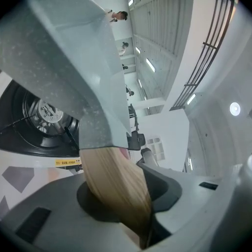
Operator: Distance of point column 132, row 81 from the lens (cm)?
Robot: 575.9
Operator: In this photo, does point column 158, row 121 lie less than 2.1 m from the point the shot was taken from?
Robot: no
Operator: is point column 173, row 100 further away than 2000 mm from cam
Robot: yes
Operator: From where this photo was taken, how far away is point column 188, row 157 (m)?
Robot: 4.783
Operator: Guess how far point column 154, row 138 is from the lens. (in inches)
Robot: 121.0
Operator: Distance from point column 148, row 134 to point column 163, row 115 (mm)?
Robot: 1267
